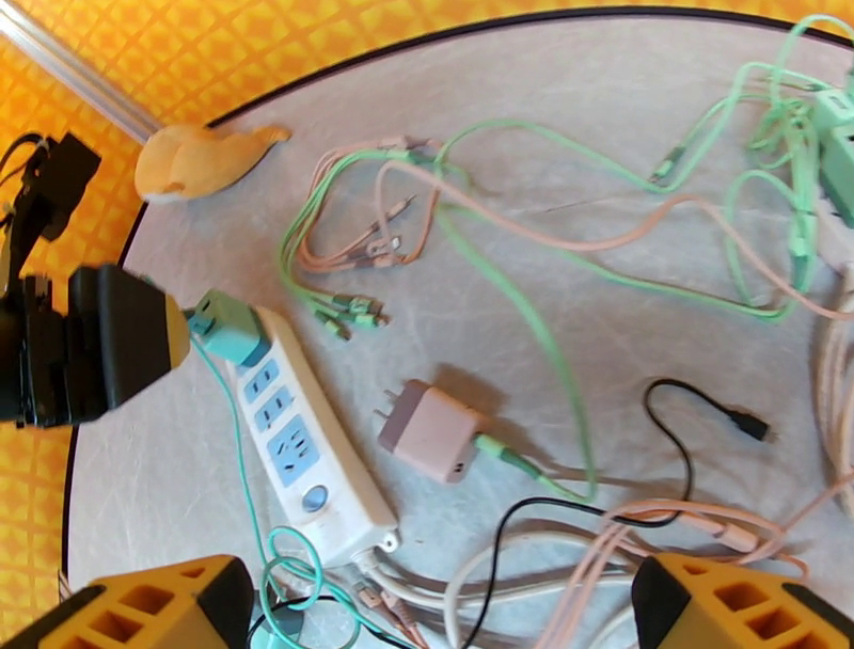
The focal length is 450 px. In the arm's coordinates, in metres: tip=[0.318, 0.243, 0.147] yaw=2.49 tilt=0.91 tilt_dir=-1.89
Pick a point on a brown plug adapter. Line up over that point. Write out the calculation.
Brown plug adapter: pixel (428, 431)
Spot straight below the gripper: (550, 534)
Error right in the image ≈ -0.056 m
Error up in the image ≈ 0.054 m
Image right, in the arm's axes = (cos(yaw), sin(yaw)) = (cos(2.49), sin(2.49)) = (-0.795, 0.606)
Image up, in the arm's axes = (-sin(yaw), cos(yaw)) = (-0.606, -0.795)
Move = error right × image right + error up × image up = -0.056 × (-0.795, 0.606) + 0.054 × (-0.606, -0.795) = (0.012, -0.077) m
Target = tip + move = (0.318, 0.243) + (0.012, -0.077) = (0.330, 0.166) m
Length of the move = √(0.012² + (-0.077)²) = 0.078 m
Lined up before moving (within 0.02 m)? 0.078 ≥ 0.02, so no
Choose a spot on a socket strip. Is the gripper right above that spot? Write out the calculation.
Socket strip: pixel (330, 499)
Spot straight below the gripper: (550, 534)
Error right in the image ≈ -0.115 m
Error up in the image ≈ 0.018 m
Image right, in the arm's axes = (cos(yaw), sin(yaw)) = (cos(2.49), sin(2.49)) = (-0.795, 0.606)
Image up, in the arm's axes = (-sin(yaw), cos(yaw)) = (-0.606, -0.795)
Move = error right × image right + error up × image up = -0.115 × (-0.795, 0.606) + 0.018 × (-0.606, -0.795) = (0.081, -0.084) m
Target = tip + move = (0.318, 0.243) + (0.081, -0.084) = (0.399, 0.159) m
Length of the move = √(0.081² + (-0.084)²) = 0.117 m
Lined up (within 0.02 m)? 0.117 ≥ 0.02, so no
